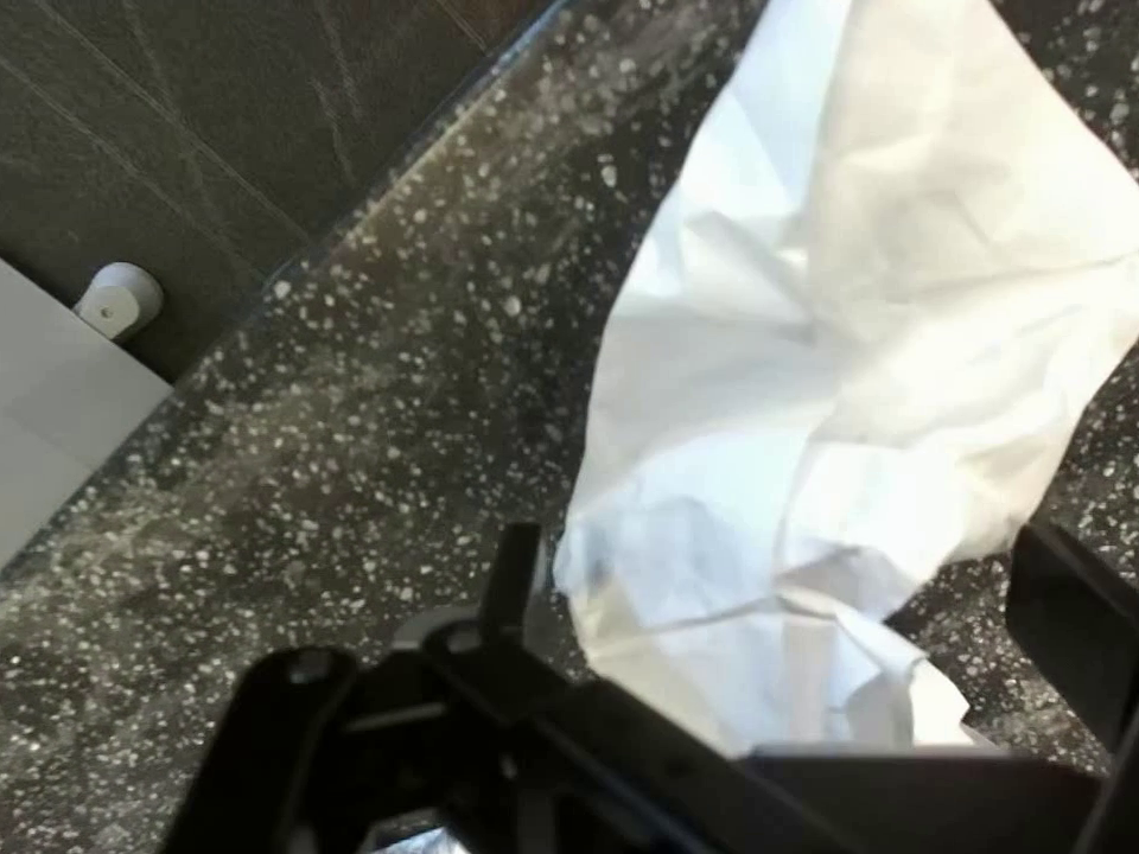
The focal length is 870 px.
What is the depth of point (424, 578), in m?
0.204
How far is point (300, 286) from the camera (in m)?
0.166
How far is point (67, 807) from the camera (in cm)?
24.1
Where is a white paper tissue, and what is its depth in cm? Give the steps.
Location: (883, 306)
Edge pixels: (629, 274), (1056, 465)
Size in pixels = √((1056 - 629)² + (465 - 274)²) = 468 px
Physical size ≈ 8.6 cm
Depth = focal length · physical size / size in pixels = 870 · 8.6 / 468 = 16.0 cm
